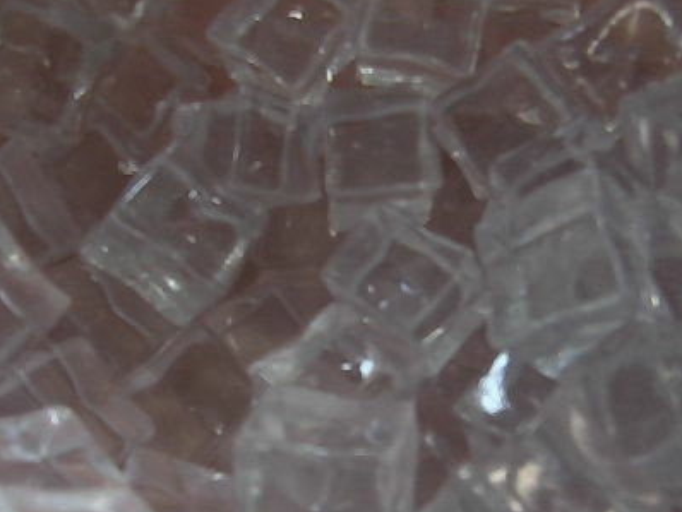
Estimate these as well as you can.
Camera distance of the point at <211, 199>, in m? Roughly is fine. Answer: It's about 0.17 metres away.
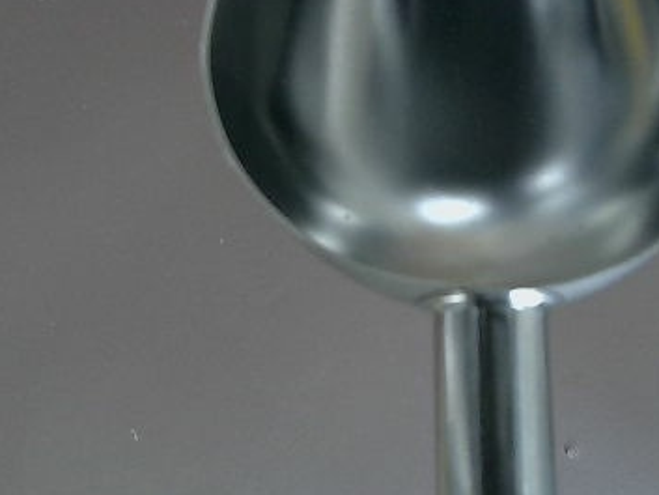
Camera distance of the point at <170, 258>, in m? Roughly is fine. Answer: It's about 0.38 metres away.
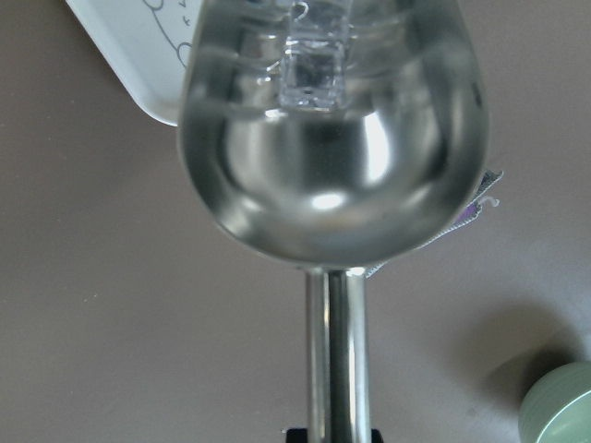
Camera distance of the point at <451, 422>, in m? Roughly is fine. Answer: It's about 0.42 metres away.
